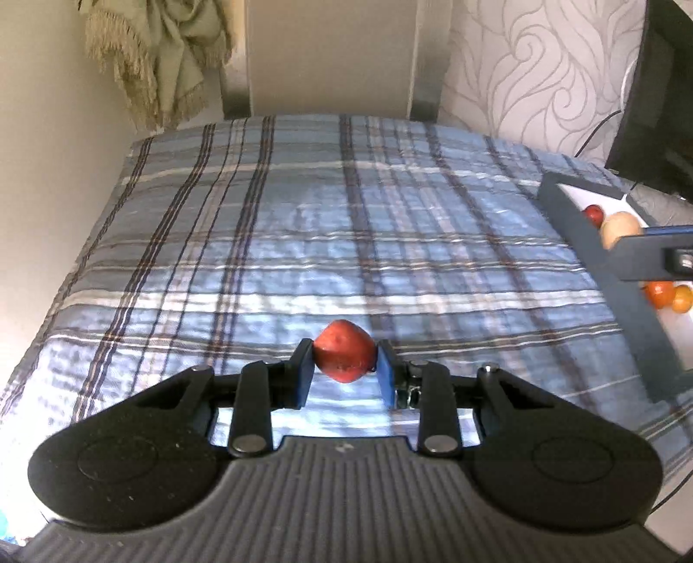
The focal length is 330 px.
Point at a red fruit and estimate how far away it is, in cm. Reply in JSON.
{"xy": [345, 351], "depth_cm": 14.0}
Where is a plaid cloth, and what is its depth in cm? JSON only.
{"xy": [234, 237], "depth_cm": 27.4}
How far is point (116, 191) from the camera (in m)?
0.35
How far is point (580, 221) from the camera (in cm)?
27.1
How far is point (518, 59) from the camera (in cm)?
48.1
